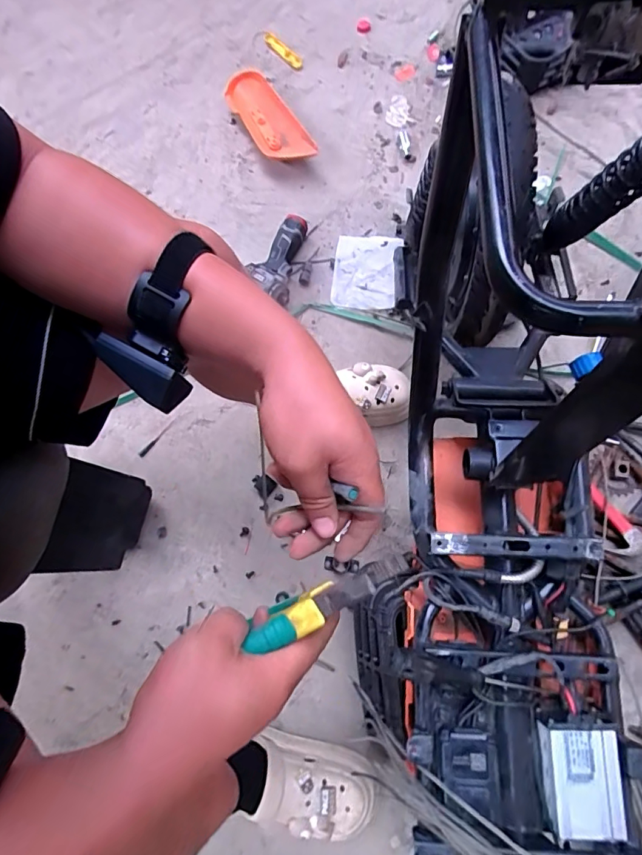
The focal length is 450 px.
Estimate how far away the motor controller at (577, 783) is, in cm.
45.3
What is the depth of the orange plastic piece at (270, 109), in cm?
99.6
